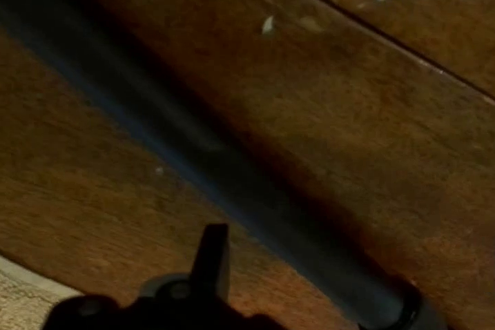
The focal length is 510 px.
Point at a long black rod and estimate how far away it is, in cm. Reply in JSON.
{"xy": [99, 58], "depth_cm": 15.9}
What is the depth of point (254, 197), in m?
0.188
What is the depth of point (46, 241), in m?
0.216
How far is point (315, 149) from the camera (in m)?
0.202
